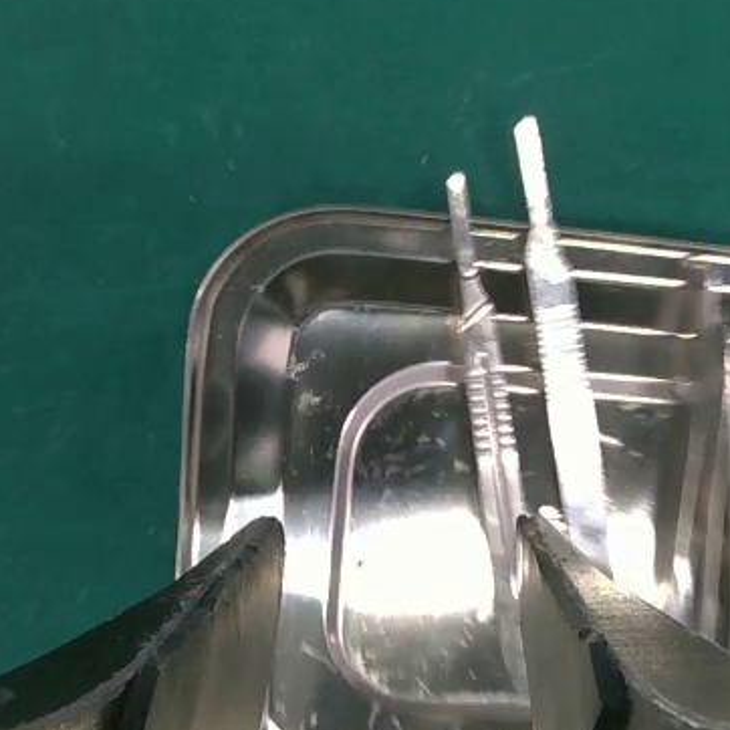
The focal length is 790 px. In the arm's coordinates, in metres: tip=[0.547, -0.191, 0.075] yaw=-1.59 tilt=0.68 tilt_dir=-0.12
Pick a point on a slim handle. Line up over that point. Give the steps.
Slim handle: at (484, 410)
Where the gripper would land: (392, 462)
Error right in the picture ≈ 0.024 m
Error up in the picture ≈ 0.012 m
Picture right, in the arm's axes = (cos(yaw), sin(yaw)) = (cos(-1.59), sin(-1.59)) = (-0.019, -1.000)
Picture up, in the arm's axes = (-sin(yaw), cos(yaw)) = (1.000, -0.019)
Move = error right × picture right + error up × picture up = 0.024 × (-0.019, -1.000) + 0.012 × (1.000, -0.019) = (0.012, -0.024) m
Target = tip + move = (0.547, -0.191) + (0.012, -0.024) = (0.559, -0.215) m
Length of the move = √(0.012² + (-0.024)²) = 0.027 m
Lined up already (within 0.02 m)? 0.027 ≥ 0.02, so no
